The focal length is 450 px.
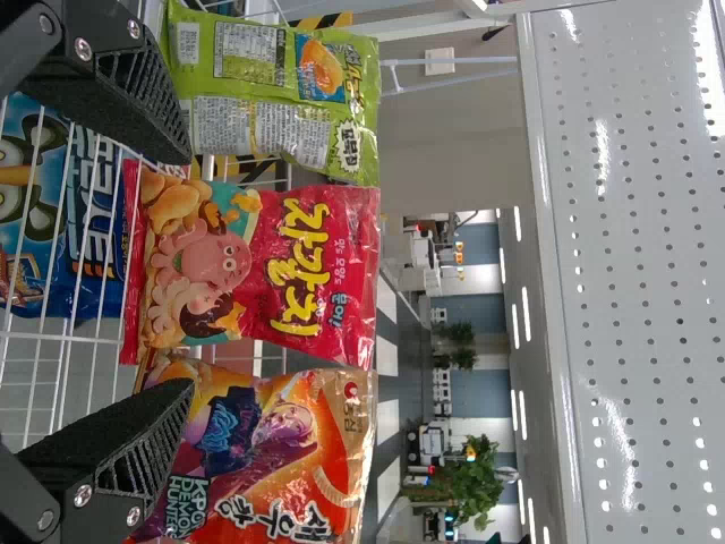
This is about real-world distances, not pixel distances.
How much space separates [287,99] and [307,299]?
0.200 m

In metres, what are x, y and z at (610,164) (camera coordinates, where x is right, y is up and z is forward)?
(0.221, 0.095, 0.404)

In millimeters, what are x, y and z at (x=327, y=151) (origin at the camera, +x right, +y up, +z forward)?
(-40, 119, 450)

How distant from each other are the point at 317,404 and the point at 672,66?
0.445 metres

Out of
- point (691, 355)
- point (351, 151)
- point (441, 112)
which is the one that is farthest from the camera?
point (441, 112)

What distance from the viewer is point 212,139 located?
16.79 inches

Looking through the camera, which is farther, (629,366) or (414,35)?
(414,35)

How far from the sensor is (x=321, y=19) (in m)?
2.013

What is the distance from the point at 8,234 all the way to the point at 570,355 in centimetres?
49.2

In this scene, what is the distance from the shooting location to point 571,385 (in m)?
0.374

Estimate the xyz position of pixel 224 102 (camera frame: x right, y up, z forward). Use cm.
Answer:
(-13.4, 15.7, 41.6)

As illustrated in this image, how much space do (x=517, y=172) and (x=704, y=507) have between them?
1.805 metres

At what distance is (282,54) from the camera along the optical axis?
1.415ft

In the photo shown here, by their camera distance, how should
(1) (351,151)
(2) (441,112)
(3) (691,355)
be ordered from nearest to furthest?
(3) (691,355), (1) (351,151), (2) (441,112)

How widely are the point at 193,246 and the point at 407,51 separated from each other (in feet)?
5.805

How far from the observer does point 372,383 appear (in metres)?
0.405

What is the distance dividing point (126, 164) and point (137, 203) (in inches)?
1.65

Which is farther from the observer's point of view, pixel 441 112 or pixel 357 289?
pixel 441 112

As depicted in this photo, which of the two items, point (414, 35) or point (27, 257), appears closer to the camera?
point (27, 257)

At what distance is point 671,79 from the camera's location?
0.409 meters

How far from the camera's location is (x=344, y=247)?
40.6cm

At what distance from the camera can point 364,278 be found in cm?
41.3

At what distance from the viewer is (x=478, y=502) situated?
7459mm
